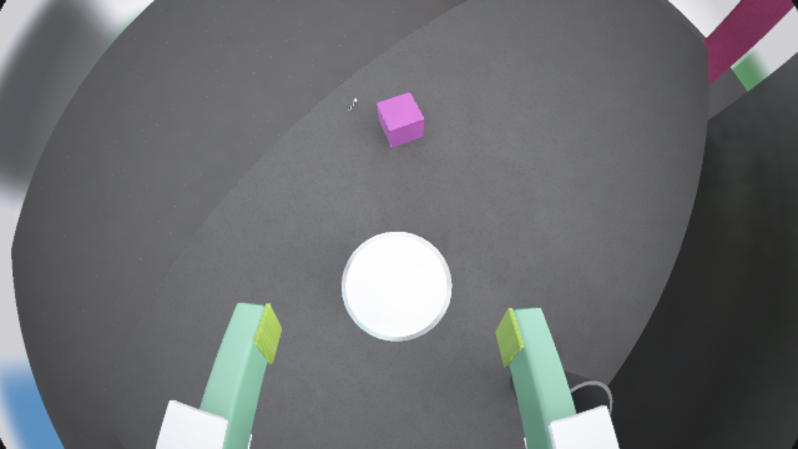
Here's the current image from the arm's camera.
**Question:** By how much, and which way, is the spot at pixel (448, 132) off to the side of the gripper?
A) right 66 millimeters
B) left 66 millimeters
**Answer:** A

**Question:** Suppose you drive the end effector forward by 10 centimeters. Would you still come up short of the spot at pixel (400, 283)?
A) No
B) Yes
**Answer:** A

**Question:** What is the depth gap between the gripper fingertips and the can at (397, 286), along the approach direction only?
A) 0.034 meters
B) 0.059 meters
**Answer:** B

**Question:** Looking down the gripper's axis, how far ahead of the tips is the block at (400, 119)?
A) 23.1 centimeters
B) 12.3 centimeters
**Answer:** A

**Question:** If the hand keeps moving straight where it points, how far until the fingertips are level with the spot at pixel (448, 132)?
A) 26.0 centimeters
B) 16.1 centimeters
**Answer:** A

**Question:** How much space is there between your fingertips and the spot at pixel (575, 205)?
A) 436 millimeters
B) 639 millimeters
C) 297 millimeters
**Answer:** C

